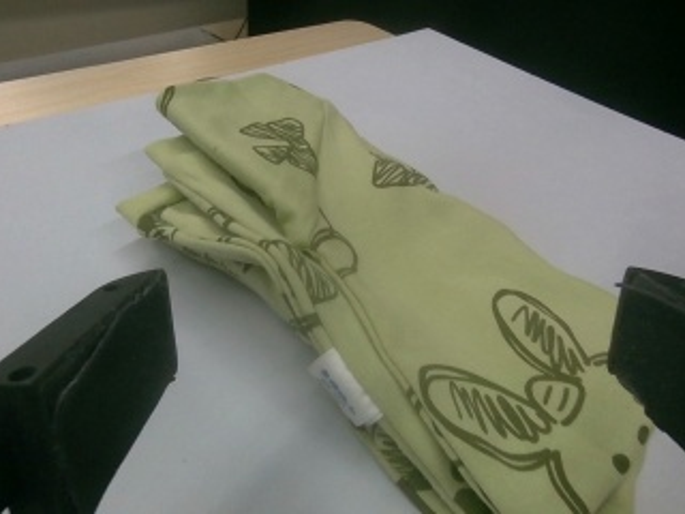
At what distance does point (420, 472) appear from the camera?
0.481 feet

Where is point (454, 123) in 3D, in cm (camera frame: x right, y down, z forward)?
(8.1, -9.7, 33.5)

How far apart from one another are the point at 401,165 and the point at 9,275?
173 millimetres

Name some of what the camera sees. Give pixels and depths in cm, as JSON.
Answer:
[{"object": "cloth", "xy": [403, 266], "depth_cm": 19.0}]

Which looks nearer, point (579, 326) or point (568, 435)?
point (568, 435)

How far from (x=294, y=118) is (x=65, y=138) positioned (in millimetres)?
134

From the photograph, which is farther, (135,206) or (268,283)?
(135,206)

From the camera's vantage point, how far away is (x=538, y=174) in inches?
11.90

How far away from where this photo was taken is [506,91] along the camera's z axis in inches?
15.34

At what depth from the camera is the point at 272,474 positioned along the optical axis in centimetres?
14.7

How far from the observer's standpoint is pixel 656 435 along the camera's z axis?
17.7 centimetres

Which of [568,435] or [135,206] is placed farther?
[135,206]

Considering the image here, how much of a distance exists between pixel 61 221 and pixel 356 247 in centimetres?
13.7

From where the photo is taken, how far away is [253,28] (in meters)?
1.218

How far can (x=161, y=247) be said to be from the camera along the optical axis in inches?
8.26

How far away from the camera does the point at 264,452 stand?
5.96 inches

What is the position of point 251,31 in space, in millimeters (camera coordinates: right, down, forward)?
(-241, -600, 1230)

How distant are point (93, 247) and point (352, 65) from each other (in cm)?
26.3
